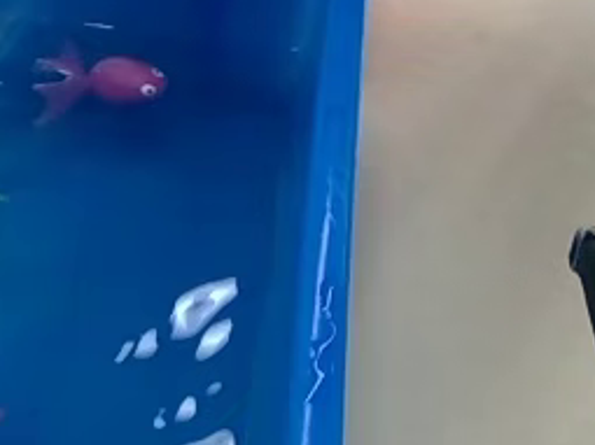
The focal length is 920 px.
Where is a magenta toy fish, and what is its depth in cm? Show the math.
Pixel: (120, 80)
Endpoints: (35, 88), (147, 62)
Size in the image = √((147 - 35)² + (88 - 62)²) = 115 px
True size ≈ 3.4 cm
Distance = focal length × true size / size in the image = 920 × 3.4 / 115 = 27.2 cm
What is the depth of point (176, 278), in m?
0.230
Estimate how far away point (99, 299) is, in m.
0.223
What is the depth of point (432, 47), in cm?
33.1
